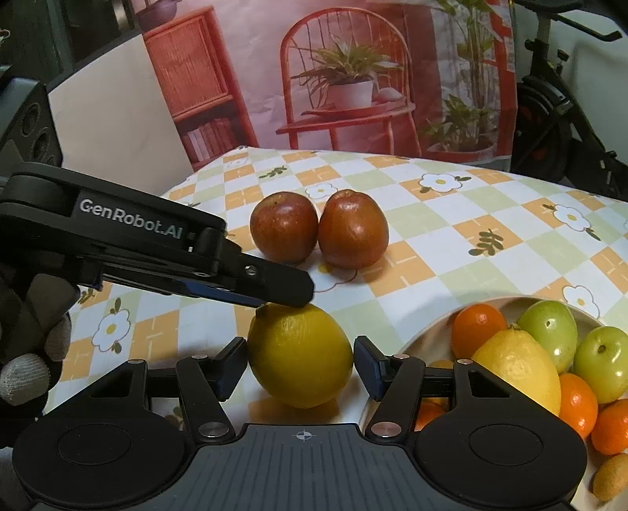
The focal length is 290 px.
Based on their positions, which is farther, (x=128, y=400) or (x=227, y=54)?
(x=227, y=54)

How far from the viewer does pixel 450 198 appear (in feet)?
0.980

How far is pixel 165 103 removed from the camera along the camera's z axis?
661 millimetres

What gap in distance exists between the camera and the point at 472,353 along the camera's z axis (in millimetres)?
136

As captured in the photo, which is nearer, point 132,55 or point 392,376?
point 392,376

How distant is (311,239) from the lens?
247 millimetres

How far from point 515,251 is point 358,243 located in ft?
0.508

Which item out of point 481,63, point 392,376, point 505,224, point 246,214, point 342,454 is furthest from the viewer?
point 481,63

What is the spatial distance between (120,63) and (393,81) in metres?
0.992

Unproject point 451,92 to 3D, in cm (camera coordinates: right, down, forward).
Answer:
(51.4, -62.2, 76.1)

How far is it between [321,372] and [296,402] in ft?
0.067

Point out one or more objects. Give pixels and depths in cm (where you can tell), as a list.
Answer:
- printed backdrop (353,79): 71.3 cm
- white bowl (510,302): 15.3 cm
- yellow lemon (300,356): 12.0 cm
- brown kiwi-like fruit (612,476)

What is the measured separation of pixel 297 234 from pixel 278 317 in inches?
4.83

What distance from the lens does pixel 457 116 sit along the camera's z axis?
820 mm

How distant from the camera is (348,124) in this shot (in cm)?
80.8

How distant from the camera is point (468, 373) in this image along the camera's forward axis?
7.8 centimetres

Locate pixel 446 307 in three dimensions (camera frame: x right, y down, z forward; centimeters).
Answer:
(10.7, 2.4, 19.6)

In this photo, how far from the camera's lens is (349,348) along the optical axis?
0.439 feet
